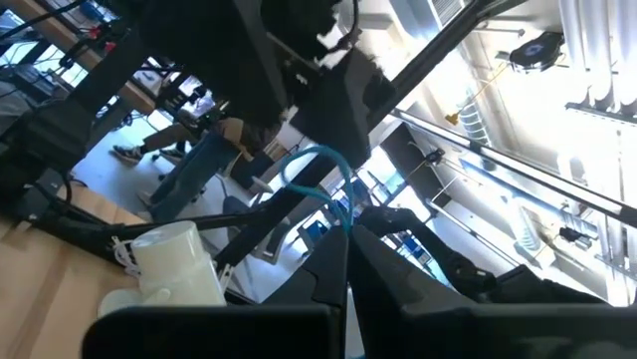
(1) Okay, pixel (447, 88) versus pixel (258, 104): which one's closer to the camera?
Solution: pixel (258, 104)
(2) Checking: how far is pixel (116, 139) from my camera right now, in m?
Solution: 2.78 m
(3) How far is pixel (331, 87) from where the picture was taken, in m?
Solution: 0.18 m
